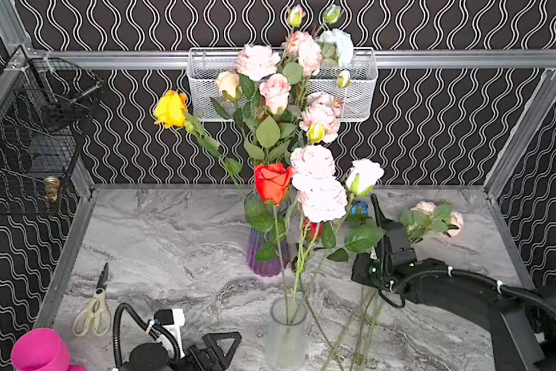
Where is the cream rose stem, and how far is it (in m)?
(228, 82), 0.809 m
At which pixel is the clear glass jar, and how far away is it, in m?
(287, 328), 0.815 m
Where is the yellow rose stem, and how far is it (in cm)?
(170, 106), 77.7 cm
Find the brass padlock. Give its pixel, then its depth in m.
(51, 182), 0.824 m
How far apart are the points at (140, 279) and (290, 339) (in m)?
0.427
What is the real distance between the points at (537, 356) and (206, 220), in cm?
82.8
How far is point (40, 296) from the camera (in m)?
1.028
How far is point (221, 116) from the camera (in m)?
0.862
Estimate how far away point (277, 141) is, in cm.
79.6
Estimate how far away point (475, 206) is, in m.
1.183
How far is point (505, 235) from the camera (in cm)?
118.7
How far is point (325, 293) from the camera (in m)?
1.007
